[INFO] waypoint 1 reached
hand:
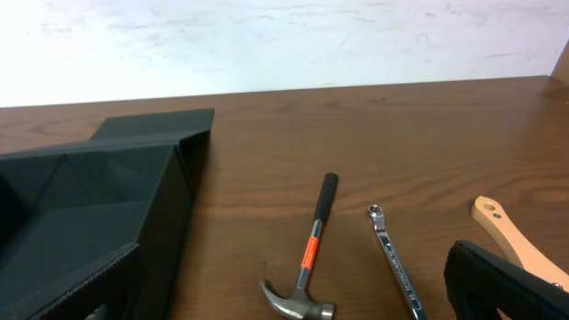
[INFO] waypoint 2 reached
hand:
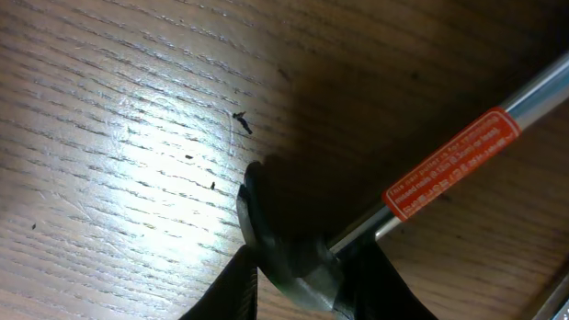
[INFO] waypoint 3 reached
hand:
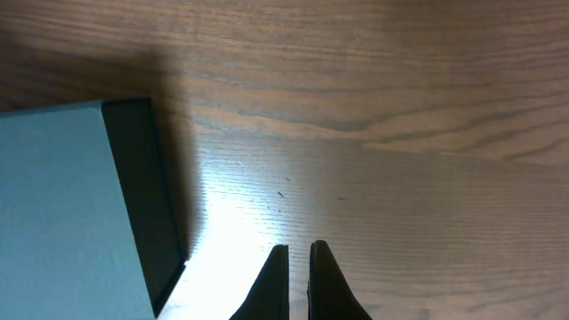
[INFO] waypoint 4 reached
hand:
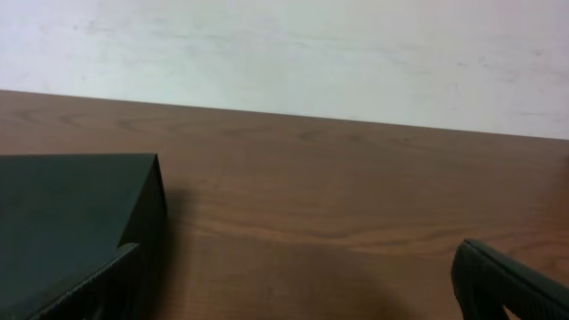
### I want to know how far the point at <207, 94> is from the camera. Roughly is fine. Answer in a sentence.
The distance from the camera to the point at <207, 94> is 0.61 m.

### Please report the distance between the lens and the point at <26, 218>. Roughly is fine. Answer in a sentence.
The point at <26, 218> sits 0.22 m from the camera.

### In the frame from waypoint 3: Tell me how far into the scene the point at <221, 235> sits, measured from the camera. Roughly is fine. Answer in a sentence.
From the lens, the point at <221, 235> is about 0.32 m away.

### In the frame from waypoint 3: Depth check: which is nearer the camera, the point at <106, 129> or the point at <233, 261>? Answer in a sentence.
Between the point at <106, 129> and the point at <233, 261>, the one more in the foreground is the point at <106, 129>.

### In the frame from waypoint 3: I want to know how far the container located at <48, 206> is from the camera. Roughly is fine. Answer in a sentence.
By my estimate, the container located at <48, 206> is 0.23 m from the camera.

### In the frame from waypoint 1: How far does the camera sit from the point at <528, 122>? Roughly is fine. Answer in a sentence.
From the lens, the point at <528, 122> is about 0.46 m away.

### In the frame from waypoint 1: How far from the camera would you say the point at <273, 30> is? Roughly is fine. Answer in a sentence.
The camera is separated from the point at <273, 30> by 0.53 m.

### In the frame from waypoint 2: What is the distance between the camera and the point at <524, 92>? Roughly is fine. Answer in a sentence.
The point at <524, 92> sits 0.07 m from the camera.

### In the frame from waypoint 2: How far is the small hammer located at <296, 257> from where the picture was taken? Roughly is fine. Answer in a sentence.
The depth of the small hammer located at <296, 257> is 0.08 m.

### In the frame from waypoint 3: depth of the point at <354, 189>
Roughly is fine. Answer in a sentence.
The photo places the point at <354, 189> at a depth of 0.31 m.

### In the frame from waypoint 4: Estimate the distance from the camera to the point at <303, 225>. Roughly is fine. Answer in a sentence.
Along the camera's viewing axis, the point at <303, 225> is 0.35 m out.

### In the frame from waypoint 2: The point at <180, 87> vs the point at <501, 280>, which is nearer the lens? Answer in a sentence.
Comparing the point at <180, 87> and the point at <501, 280>, the smaller distance from the camera belongs to the point at <180, 87>.

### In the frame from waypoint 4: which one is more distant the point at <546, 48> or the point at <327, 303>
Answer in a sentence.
Of the point at <546, 48> and the point at <327, 303>, the more remote from the camera is the point at <546, 48>.

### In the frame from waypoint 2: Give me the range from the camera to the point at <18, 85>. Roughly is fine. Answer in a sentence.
The depth of the point at <18, 85> is 0.08 m.

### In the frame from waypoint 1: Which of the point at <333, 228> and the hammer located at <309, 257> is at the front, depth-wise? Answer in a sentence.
Of the point at <333, 228> and the hammer located at <309, 257>, the one in front from the camera's view is the hammer located at <309, 257>.

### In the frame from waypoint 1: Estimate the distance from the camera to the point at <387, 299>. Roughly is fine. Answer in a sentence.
The camera depth at the point at <387, 299> is 0.25 m.

